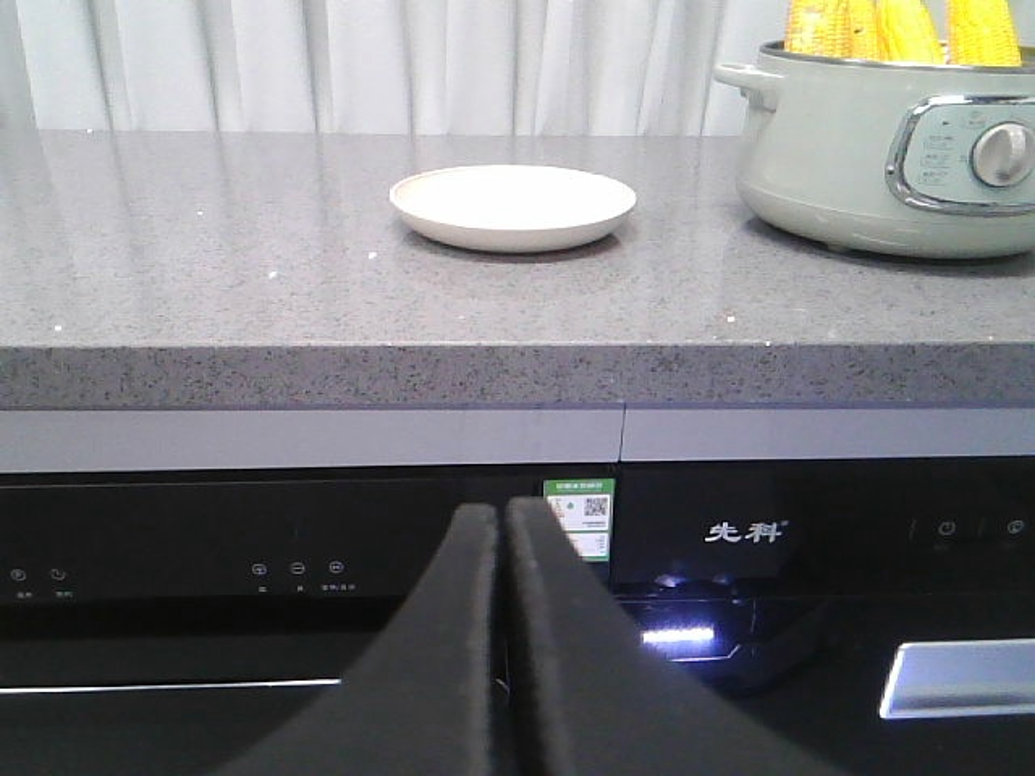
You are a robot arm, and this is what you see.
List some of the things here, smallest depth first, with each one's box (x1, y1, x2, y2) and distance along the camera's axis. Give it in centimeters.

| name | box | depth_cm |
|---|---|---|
| gray slow cooker | [715, 42, 1035, 259] | 51.8 |
| white bowl | [390, 165, 636, 252] | 68.6 |

